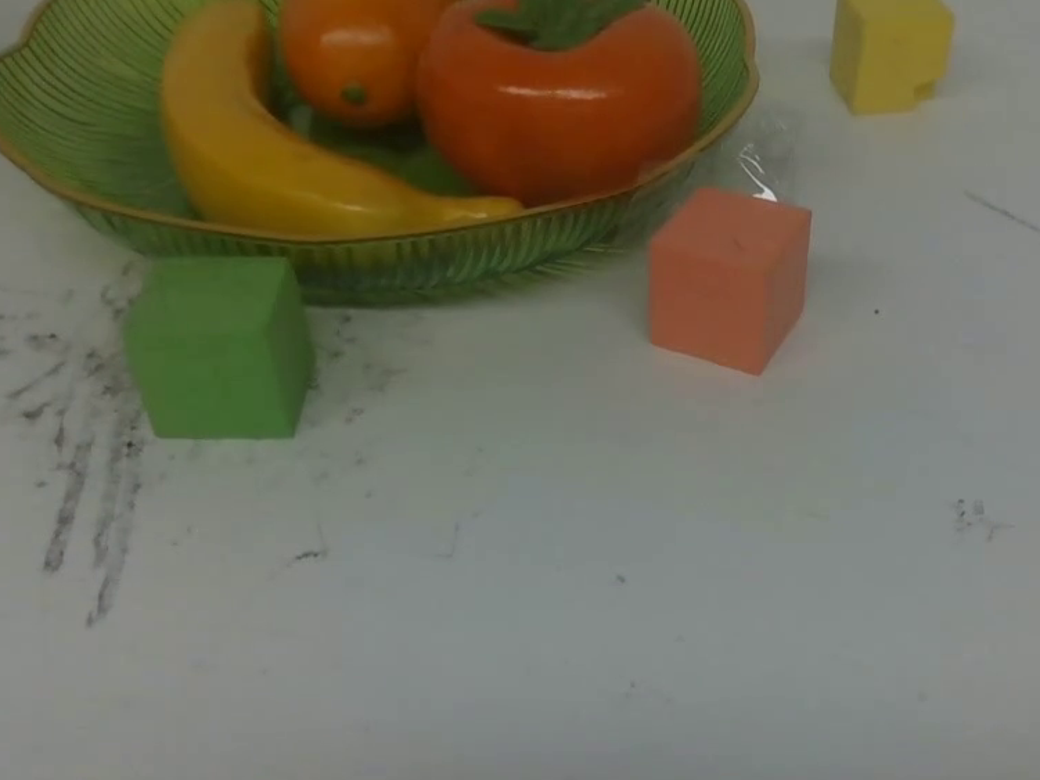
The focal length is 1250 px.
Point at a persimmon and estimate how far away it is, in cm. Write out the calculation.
Location: (560, 67)
Endpoints: (417, 97), (700, 97)
Span in pixels = 700 - 417 = 283 px
Actual span ≈ 8.6 cm
Depth = focal length · actual span / span in pixels = 1250 · 8.6 / 283 = 38.0 cm
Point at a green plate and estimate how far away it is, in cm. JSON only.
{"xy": [61, 97], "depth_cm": 40.1}
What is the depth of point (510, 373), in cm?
35.4
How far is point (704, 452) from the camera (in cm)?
33.0
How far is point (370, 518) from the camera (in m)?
0.310
